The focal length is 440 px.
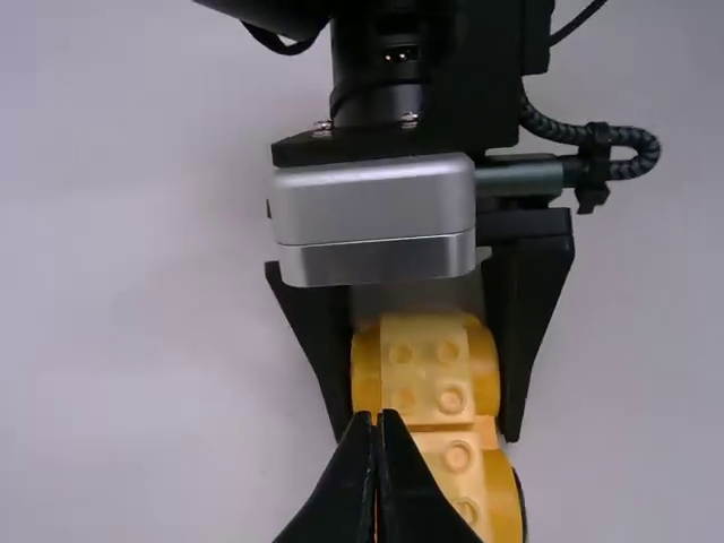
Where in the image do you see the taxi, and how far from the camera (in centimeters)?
[437, 368], 15.7 centimeters

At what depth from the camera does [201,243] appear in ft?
0.779

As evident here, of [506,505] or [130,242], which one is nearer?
[506,505]

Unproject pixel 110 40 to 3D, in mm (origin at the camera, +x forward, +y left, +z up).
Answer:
(333, 199, 179)

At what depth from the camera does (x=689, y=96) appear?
10.46 inches

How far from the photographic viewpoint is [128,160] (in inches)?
10.69

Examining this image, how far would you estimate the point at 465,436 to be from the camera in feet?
0.491

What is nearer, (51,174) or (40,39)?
(51,174)

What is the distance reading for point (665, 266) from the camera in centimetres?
21.3

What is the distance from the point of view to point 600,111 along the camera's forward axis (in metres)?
0.265

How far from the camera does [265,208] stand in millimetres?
246

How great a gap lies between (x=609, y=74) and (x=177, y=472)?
1.080ft

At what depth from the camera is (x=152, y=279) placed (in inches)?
8.99

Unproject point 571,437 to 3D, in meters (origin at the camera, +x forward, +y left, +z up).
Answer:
(0.179, -0.082, -0.066)

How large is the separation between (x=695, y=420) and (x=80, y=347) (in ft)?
0.909

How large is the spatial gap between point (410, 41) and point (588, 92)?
0.202 meters

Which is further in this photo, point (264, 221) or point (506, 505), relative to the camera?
point (264, 221)

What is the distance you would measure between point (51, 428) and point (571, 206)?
272mm
